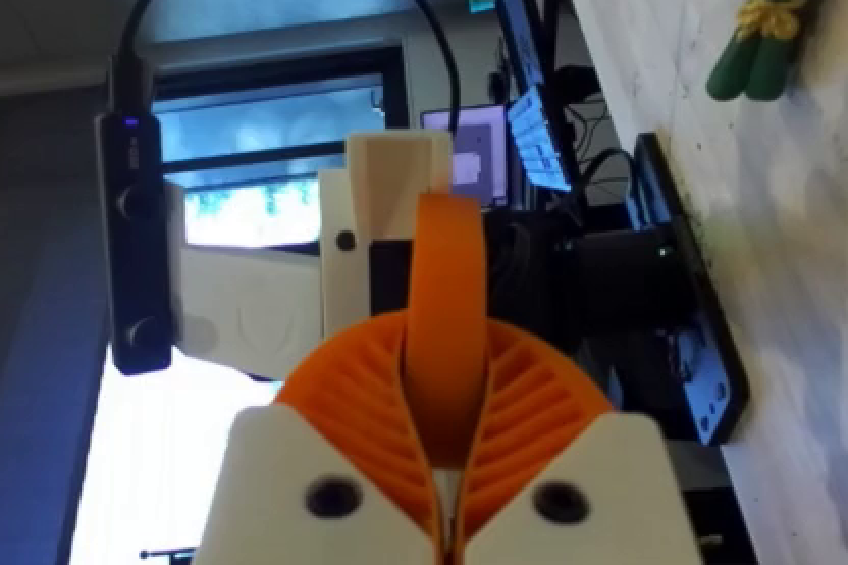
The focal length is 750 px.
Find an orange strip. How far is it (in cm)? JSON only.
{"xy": [447, 300], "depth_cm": 14.9}
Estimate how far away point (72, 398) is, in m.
2.309
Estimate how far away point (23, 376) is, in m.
2.349
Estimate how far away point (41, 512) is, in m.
2.146
